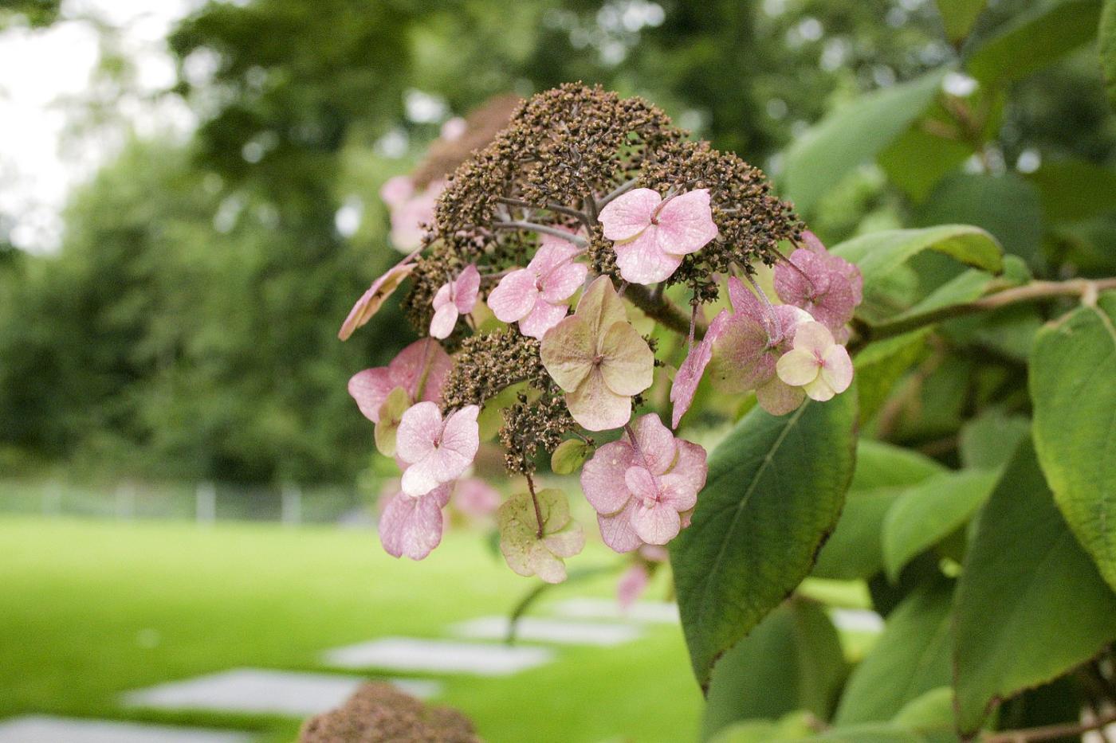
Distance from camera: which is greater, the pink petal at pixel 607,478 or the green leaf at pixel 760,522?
the green leaf
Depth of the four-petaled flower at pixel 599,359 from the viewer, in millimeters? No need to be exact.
494 mm
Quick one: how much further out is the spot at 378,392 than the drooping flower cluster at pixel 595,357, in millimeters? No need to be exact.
81 mm
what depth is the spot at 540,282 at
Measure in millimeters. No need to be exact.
510 mm
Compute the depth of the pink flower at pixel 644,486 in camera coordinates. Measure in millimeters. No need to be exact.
500 mm
